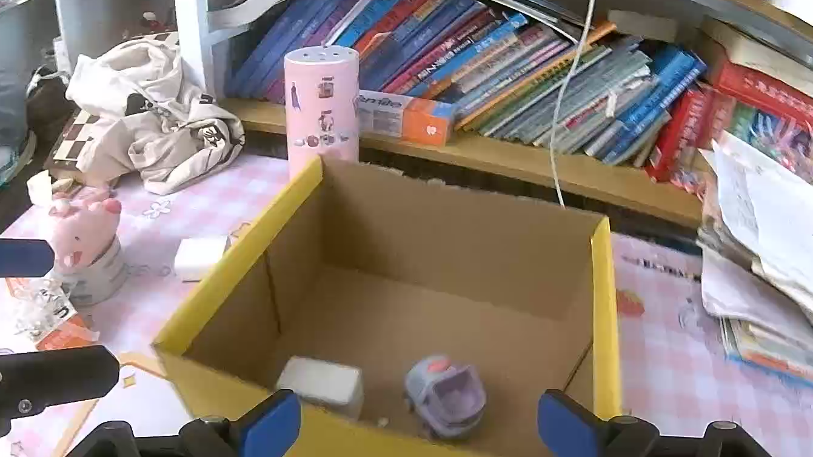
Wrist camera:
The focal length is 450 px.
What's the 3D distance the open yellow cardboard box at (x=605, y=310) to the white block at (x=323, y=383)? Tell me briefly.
It's about 184 millimeters.
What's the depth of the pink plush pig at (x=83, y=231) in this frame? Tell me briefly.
314 millimeters.
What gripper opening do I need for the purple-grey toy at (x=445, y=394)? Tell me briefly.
Close to 52 millimeters.
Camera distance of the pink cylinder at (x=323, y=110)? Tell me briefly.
443 millimeters or so.
